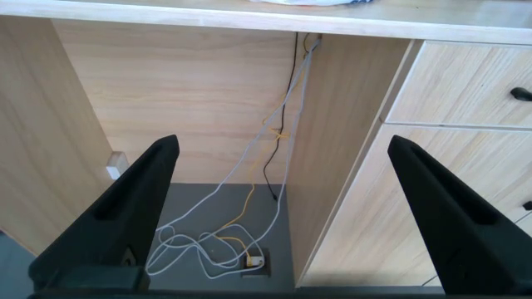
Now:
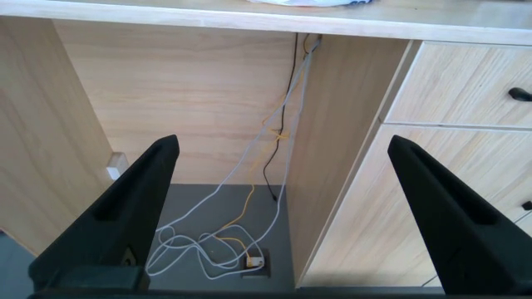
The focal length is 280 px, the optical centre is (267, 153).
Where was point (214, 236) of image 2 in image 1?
[214, 235]
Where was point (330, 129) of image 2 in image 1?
[330, 129]
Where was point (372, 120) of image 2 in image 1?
[373, 120]
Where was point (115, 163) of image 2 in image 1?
[115, 162]
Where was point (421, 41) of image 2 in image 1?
[422, 41]
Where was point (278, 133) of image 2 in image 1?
[279, 132]
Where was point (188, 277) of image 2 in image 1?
[188, 277]
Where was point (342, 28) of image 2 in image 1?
[343, 28]
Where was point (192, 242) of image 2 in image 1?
[192, 242]
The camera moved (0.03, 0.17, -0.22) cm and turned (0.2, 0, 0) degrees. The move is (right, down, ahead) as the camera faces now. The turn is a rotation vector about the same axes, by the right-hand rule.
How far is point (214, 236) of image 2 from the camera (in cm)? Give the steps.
Same point in image 1: (214, 235)
Lens distortion: small
With the camera's turn undone = (214, 235) rotated by (-0.2, 0, 0) degrees = (214, 236)
Disparity in x = 214 − 214 = 0 px, too small to triangulate
Depth by eye ≈ 114.5 cm
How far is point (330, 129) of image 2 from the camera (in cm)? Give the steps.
Same point in image 1: (330, 129)
Lens distortion: small
With the camera's turn undone = (330, 129) rotated by (-0.2, 0, 0) degrees = (330, 130)
Disparity in y = 130 − 129 = 1 px, too small to triangulate
Depth by eye ≈ 63.9 cm
